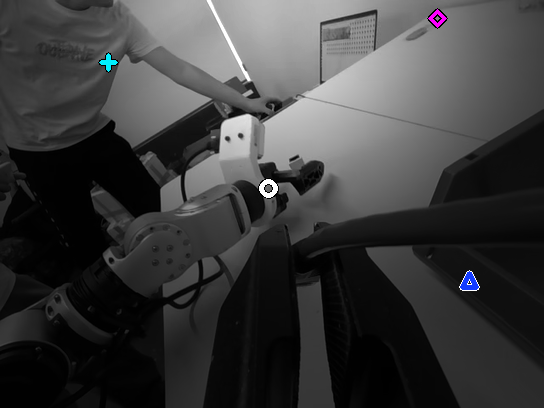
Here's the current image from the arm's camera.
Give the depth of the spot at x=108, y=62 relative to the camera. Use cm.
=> 92.2 cm.
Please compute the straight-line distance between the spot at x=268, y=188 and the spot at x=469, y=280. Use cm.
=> About 19.9 cm, straight-line.
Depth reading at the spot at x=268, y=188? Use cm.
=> Depth: 33.9 cm.
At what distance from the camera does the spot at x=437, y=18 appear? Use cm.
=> 69.2 cm or so.
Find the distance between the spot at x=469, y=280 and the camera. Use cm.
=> Roughly 18.5 cm from the viewpoint.
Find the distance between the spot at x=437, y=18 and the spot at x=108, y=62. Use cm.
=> That's roughly 83.0 cm.
